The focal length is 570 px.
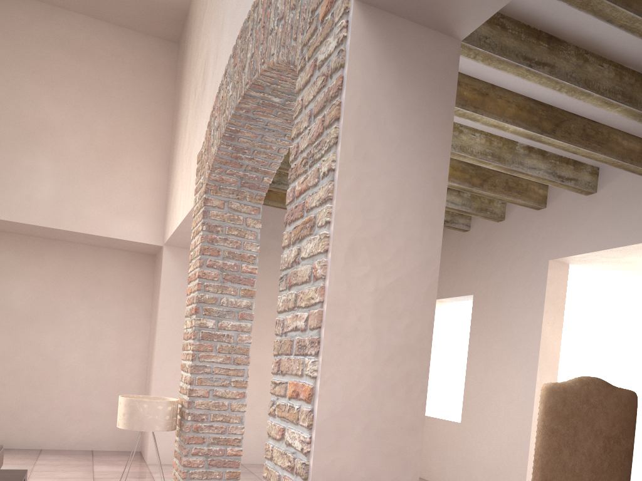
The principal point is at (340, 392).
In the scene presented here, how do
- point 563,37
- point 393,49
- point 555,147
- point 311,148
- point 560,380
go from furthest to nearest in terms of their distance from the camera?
1. point 560,380
2. point 555,147
3. point 563,37
4. point 311,148
5. point 393,49

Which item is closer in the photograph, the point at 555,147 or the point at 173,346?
the point at 555,147

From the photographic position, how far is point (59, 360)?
20.0ft

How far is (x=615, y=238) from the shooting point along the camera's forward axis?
426 cm

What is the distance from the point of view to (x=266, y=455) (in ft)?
6.89

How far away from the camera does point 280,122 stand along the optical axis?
3.11 metres

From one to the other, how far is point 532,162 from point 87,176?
4.08m

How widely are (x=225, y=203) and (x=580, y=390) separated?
2.49m

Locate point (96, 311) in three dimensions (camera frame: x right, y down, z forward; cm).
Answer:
(-267, -88, 622)

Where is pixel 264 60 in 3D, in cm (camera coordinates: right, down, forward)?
(-33, -146, 251)

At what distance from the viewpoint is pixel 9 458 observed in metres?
5.48

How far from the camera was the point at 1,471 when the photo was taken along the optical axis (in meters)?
3.43

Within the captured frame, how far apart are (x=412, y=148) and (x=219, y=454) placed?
102 inches

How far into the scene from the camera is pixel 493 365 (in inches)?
214

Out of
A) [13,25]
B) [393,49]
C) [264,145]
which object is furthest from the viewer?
[13,25]

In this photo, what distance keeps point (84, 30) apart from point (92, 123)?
2.76ft

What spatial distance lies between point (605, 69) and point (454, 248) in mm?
3177

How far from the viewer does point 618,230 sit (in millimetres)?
4238

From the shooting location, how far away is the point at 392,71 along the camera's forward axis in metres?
1.73

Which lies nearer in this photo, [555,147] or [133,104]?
[555,147]

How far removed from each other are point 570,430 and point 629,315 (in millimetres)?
5324

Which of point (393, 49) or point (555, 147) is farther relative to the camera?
point (555, 147)

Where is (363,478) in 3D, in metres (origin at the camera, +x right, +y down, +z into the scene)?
(0.07, 0.27, 1.80)
